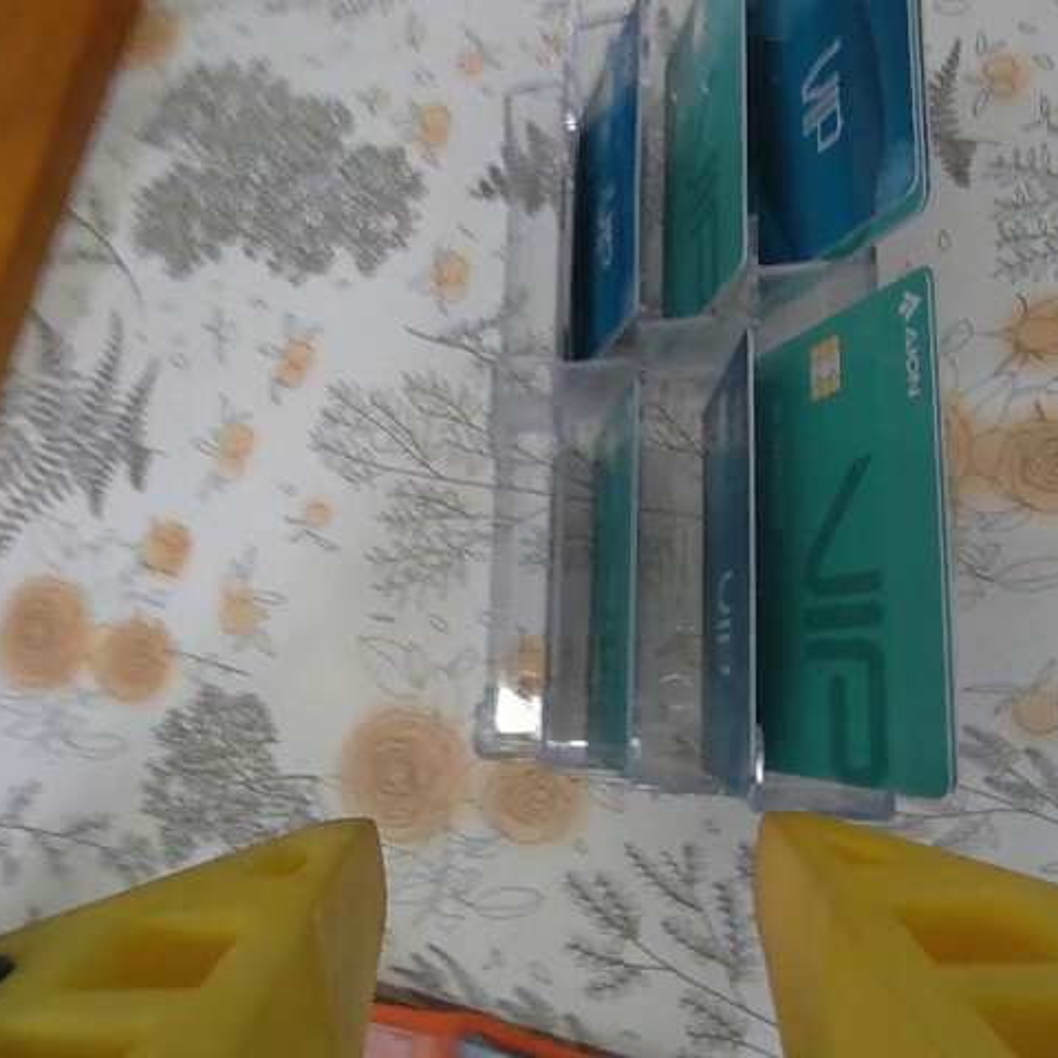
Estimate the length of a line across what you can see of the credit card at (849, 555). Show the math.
Actual size ≈ 8.4 cm
Edges: (841, 314), (857, 785)
Size in the image = √((857 − 841)² + (785 − 314)²) = 471 px
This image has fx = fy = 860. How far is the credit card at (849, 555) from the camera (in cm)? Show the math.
Depth = focal length × actual size / size in the image = 860 × 8.4 / 471 = 15.3 cm
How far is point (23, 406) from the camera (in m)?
0.325
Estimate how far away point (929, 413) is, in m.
0.137
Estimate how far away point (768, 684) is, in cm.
16.9
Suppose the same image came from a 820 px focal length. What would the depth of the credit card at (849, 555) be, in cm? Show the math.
Depth = focal length × actual size / size in the image = 820 × 8.4 / 471 = 14.6 cm
